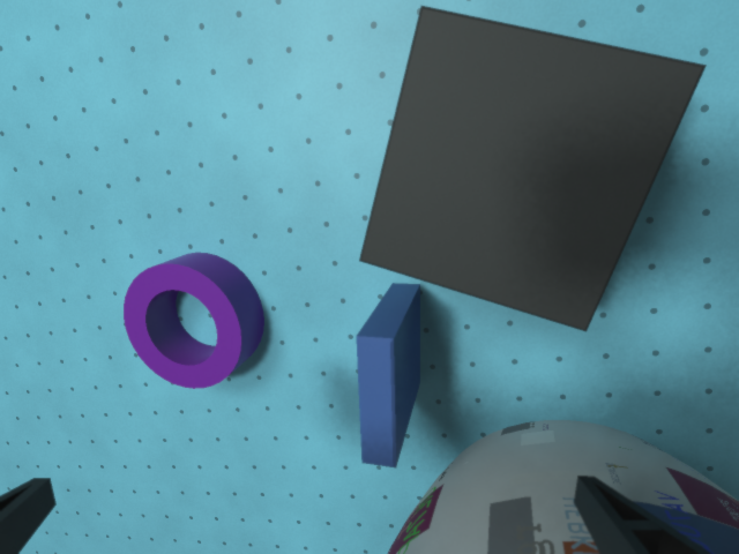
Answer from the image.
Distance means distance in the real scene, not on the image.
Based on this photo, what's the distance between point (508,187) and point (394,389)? about 61 millimetres
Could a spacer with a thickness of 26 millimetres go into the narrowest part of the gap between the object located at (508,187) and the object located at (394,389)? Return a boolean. false
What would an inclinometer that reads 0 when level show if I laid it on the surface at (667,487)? about 79°
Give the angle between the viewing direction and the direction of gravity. about 22°
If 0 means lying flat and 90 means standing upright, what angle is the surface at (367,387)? about 0°
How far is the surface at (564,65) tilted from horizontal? about 0°
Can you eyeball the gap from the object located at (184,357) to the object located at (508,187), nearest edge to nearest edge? about 62 millimetres
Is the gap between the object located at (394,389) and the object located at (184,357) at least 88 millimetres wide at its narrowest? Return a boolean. false
